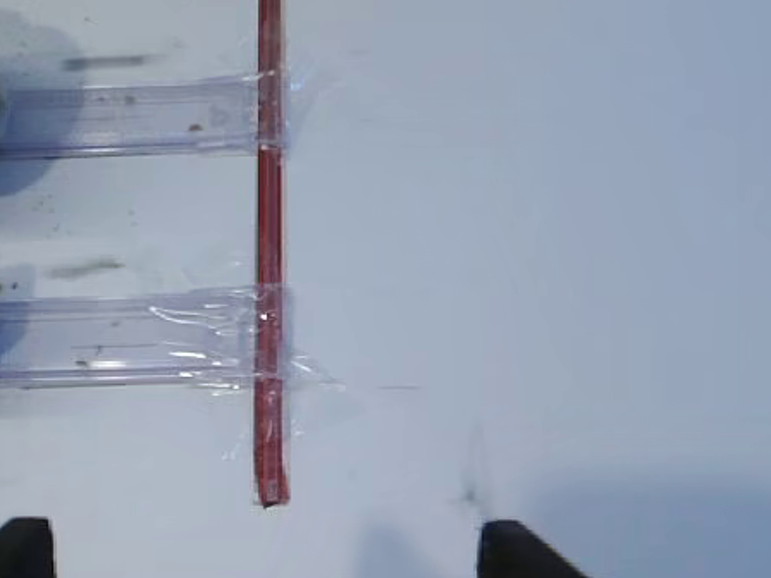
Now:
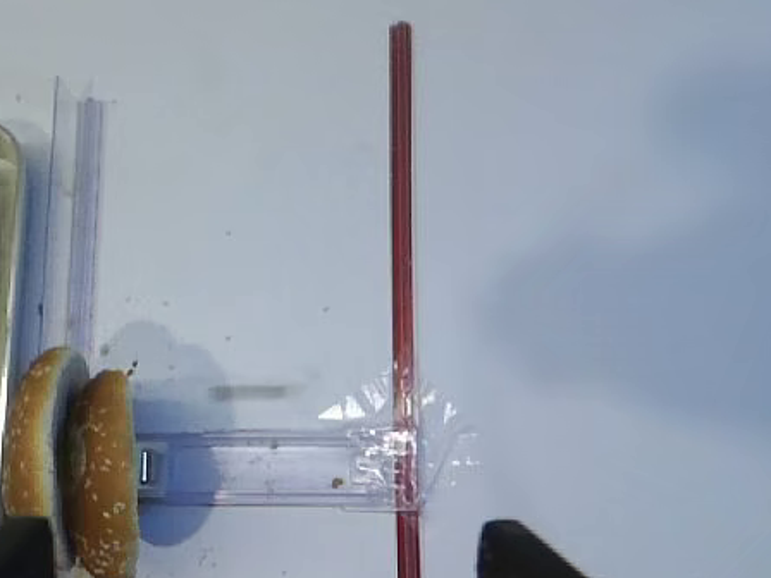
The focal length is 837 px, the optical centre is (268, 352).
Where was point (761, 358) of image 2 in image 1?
[617, 10]
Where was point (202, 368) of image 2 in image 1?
[56, 43]
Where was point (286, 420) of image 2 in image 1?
[143, 81]
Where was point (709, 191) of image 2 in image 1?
out of view
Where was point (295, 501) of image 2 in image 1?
[147, 149]
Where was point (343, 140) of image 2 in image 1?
out of view
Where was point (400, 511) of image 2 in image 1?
[262, 148]
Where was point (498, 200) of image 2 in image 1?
out of view
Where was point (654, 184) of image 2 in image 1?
out of view
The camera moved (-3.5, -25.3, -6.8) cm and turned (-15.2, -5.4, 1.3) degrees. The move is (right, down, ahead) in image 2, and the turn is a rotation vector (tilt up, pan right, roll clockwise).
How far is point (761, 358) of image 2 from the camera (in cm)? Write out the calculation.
Match in image 1: (617, 10)
Lens distortion: small
Without the rotation = (617, 10) rotated by (15.2, 5.4, -1.3) degrees = (773, -328)
Disparity in y = -328 − 358 = -686 px
Pixels from centre = -328 − 352 = -680 px
Depth = (focal length × move down − pixels from centre × move ahead) ÷ disparity = (837 × (-25.3) − (-680) × (-6.8)) ÷ (-686) = (-21176.1 − 4624) ÷ (-686) = -25800.1 ÷ (-686) = 37.6 cm
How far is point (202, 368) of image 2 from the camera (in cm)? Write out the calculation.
Match in image 1: (56, 43)
Lens distortion: small
Without the rotation = (56, 43) rotated by (15.2, 5.4, -1.3) degrees = (103, -229)
Disparity in y = -229 − 368 = -597 px
Pixels from centre = -229 − 352 = -581 px
Depth = (focal length × move down − pixels from centre × move ahead) ÷ disparity = (837 × (-25.3) − (-581) × (-6.8)) ÷ (-597) = (-21176.1 − 3950.8) ÷ (-597) = -25126.9 ÷ (-597) = 42.1 cm
